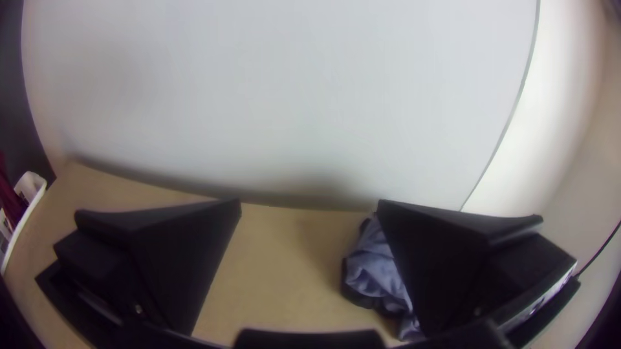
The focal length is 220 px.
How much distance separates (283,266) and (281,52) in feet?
1.39

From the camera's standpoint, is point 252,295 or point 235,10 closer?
point 252,295

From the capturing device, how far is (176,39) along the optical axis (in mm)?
392

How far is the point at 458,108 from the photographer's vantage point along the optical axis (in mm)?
485

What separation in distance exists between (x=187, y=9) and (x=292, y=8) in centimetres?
23.2

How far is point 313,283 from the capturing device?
1.160ft

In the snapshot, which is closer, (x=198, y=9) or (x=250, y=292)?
(x=250, y=292)

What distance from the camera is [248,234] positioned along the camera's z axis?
16.78 inches

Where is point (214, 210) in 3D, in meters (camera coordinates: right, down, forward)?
(-0.038, 0.025, 0.079)

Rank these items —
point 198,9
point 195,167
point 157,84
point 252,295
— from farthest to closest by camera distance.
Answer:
point 195,167 → point 157,84 → point 198,9 → point 252,295

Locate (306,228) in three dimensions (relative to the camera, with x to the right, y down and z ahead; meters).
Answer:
(-0.011, 0.175, 0.461)

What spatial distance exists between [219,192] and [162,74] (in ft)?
1.28

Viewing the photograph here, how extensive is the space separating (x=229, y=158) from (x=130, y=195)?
0.31m

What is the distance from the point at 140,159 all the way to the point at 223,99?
40.6 cm

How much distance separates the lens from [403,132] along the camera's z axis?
1.734 ft

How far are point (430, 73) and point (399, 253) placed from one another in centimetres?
48.3

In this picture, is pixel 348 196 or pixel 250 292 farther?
pixel 348 196

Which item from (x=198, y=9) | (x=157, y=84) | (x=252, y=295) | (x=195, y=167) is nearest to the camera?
(x=252, y=295)

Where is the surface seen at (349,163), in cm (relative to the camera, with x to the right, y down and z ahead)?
(10.1, 4.1, 58.1)

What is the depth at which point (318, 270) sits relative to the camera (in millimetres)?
378

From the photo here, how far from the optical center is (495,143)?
1.769ft

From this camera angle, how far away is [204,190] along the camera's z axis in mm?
642

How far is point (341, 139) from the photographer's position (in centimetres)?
54.0
